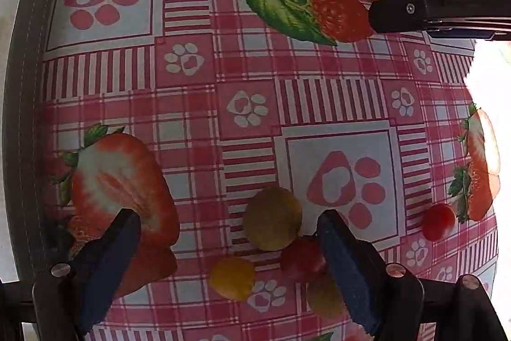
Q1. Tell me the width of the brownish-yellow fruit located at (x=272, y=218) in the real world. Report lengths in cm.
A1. 2.4 centimeters

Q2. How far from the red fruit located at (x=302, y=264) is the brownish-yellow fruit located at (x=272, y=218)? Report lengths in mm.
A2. 27 millimeters

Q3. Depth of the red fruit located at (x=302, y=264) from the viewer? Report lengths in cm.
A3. 11.3 centimeters

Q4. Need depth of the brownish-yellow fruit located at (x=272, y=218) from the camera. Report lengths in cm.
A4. 11.3 centimeters

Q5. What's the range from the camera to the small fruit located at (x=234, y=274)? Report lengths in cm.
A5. 11.2 centimeters

